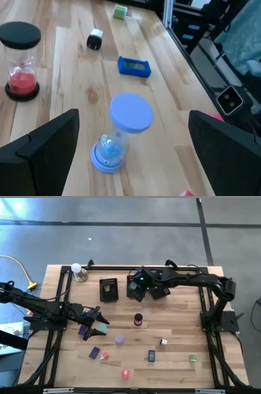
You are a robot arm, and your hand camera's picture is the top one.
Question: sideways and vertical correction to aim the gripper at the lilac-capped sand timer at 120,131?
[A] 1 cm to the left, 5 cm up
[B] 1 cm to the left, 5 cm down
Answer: B

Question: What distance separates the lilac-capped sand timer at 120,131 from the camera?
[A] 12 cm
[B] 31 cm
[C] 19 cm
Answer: C

